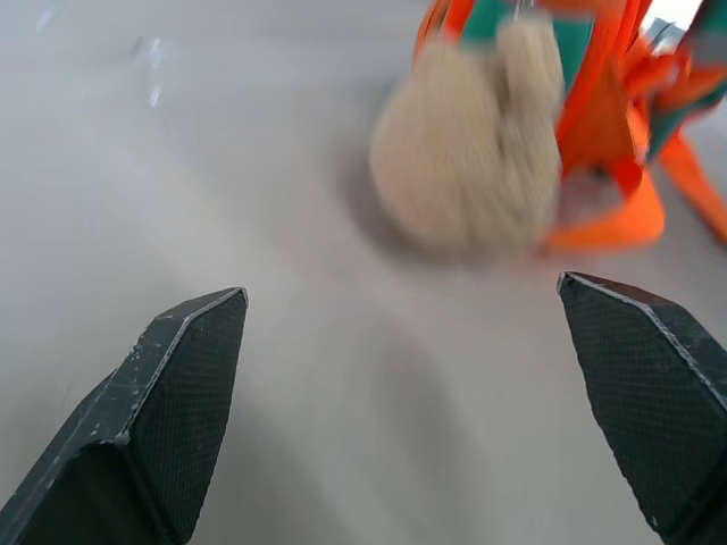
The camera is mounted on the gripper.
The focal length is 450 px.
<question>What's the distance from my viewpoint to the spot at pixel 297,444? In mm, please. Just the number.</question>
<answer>121</answer>
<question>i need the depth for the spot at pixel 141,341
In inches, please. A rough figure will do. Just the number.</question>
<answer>3</answer>
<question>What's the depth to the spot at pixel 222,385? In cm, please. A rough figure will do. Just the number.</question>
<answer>8</answer>
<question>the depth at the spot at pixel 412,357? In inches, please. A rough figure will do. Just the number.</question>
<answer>6</answer>
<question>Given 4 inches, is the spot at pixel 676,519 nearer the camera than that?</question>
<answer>Yes</answer>
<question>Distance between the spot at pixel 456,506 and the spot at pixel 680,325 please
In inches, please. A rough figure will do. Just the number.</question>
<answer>3</answer>
